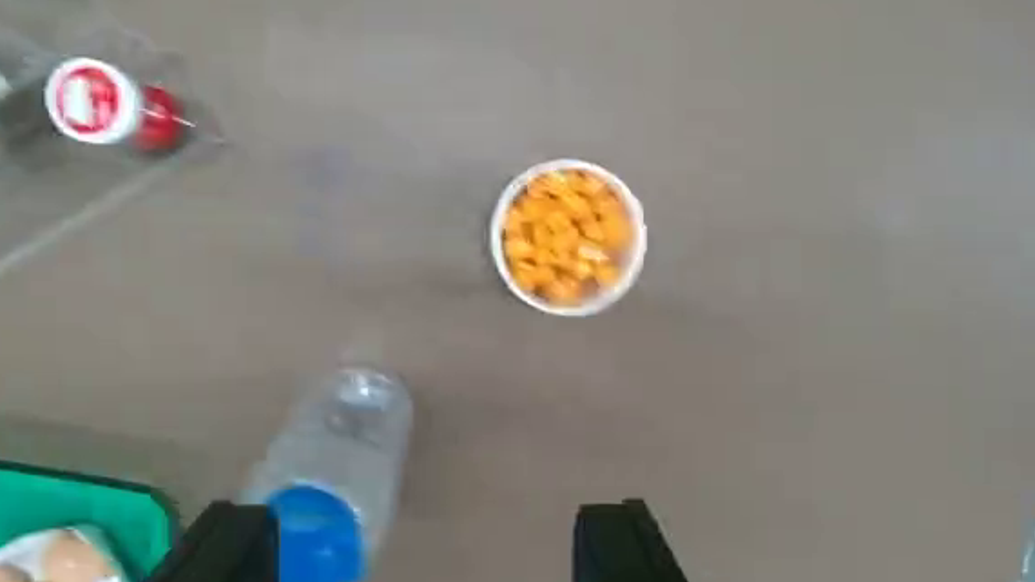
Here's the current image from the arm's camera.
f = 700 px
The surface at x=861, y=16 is 0.0 centimetres above the tabletop.
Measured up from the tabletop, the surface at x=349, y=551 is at 24.7 centimetres.
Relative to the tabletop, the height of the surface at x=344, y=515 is 23.8 centimetres.
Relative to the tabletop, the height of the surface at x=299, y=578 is 24.8 centimetres.
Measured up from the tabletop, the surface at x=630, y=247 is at 5.6 centimetres.
